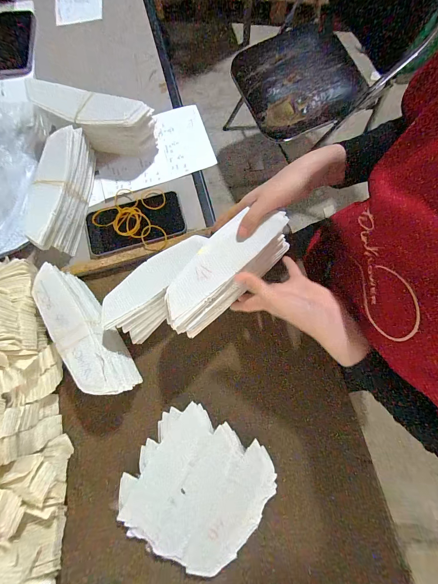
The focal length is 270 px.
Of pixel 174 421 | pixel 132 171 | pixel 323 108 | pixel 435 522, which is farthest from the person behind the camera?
pixel 435 522

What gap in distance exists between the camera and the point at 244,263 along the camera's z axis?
1.074 ft

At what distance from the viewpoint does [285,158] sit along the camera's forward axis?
3.793 ft

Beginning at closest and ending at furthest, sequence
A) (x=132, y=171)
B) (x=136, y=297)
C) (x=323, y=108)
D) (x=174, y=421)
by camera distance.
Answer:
(x=136, y=297)
(x=174, y=421)
(x=132, y=171)
(x=323, y=108)

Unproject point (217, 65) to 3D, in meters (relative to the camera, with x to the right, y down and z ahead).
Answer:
(-0.001, -1.123, 1.210)

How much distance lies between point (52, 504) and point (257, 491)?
0.268m

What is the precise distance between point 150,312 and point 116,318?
0.046 m

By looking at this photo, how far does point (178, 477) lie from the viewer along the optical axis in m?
0.407

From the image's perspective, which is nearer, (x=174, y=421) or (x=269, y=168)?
(x=174, y=421)

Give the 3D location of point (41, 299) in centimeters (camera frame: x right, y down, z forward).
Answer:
(-24.3, 0.5, 39.2)

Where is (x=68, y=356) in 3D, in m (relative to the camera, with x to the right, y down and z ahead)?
(-0.201, 0.083, 0.392)

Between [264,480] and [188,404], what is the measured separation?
0.143 m

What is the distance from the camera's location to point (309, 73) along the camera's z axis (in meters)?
0.794

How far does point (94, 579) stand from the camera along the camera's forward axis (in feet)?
1.394

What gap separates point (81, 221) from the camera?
44.9 cm

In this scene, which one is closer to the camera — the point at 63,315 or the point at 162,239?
the point at 63,315

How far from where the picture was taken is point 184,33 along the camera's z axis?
3.987 feet

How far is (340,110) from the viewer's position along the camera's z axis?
785 millimetres

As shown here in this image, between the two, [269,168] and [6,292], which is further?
[269,168]

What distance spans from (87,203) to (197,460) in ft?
1.414

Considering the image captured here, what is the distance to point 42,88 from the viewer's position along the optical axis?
39.9 centimetres

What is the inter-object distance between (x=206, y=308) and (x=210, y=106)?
1281 millimetres

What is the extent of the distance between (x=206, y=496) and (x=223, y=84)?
1.552 meters
